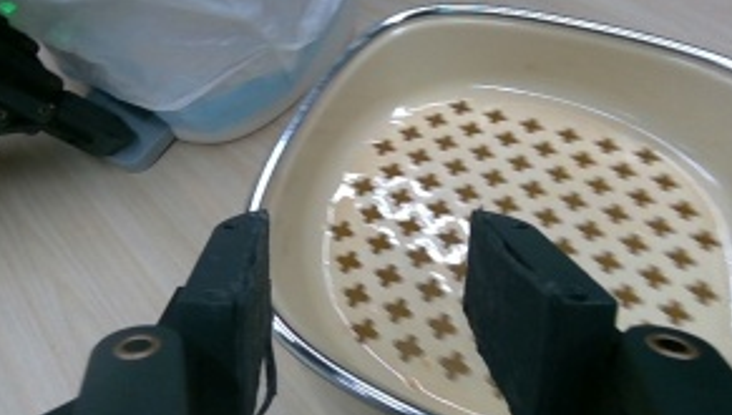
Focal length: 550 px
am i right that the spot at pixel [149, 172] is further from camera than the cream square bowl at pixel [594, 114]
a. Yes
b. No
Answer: a
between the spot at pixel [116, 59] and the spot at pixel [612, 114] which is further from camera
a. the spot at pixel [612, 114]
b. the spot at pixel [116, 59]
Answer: b
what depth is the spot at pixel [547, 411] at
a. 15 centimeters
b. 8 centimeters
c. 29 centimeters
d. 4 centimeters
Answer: b
